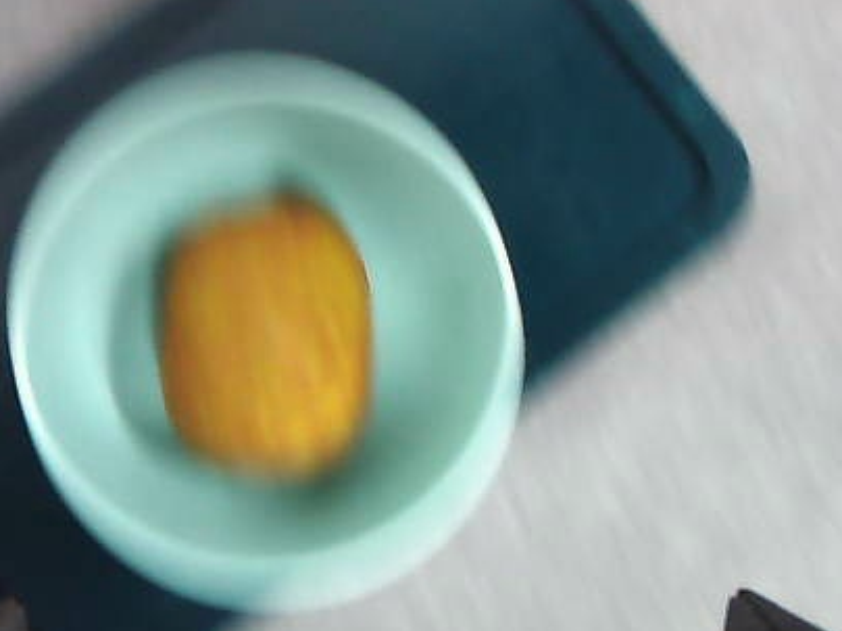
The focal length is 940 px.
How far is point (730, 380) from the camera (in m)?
0.294
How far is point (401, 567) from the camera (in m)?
0.286
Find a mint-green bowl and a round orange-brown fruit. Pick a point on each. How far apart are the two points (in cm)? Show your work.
Mint-green bowl: at (232, 128), depth: about 24.7 cm
Round orange-brown fruit: at (265, 300), depth: about 24.0 cm
Offset across the image: about 4.7 cm
Depth offset = 24.7 - 24.0 = 0.7 cm
Straight-line distance = sqrt(offset across the image^2 + depth offset^2) = sqrt(4.7^2 + 0.7^2) = 4.8 cm
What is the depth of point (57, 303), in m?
0.238
